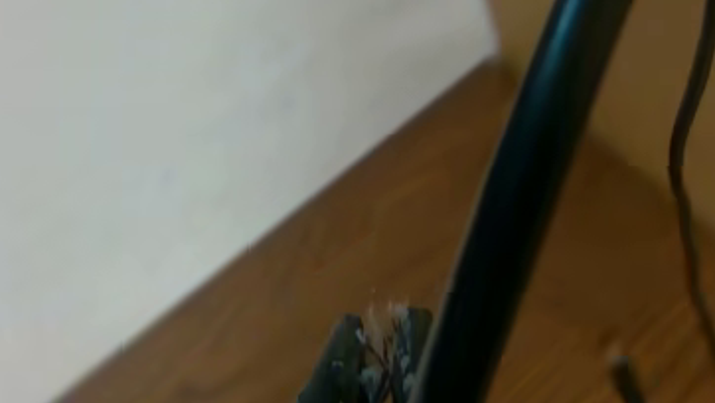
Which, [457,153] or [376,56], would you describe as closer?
[376,56]

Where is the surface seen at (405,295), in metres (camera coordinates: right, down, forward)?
(0.038, 0.071, 0.505)

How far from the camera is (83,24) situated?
36.7cm

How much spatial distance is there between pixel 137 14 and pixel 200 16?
0.04 meters

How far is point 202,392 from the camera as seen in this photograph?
1.731 ft

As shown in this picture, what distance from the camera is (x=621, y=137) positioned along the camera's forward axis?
1.572 feet

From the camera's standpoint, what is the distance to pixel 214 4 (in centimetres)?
40.2

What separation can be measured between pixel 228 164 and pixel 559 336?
27.6cm

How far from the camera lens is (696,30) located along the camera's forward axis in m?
0.32

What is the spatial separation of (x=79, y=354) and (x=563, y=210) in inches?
16.42

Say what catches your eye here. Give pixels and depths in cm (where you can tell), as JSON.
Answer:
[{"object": "thick black arm cable", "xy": [563, 123]}, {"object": "small plug", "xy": [619, 364], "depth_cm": 43.3}, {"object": "thin dark cord", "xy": [696, 83]}]

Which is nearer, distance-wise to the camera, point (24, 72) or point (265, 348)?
point (24, 72)

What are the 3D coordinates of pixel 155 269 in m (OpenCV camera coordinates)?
(-0.166, 0.055, 0.539)

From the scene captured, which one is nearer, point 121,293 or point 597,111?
point 597,111

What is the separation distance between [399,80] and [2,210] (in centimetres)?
31.4

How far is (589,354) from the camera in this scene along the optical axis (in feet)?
1.45

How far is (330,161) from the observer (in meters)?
0.57

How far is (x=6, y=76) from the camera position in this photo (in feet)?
1.20
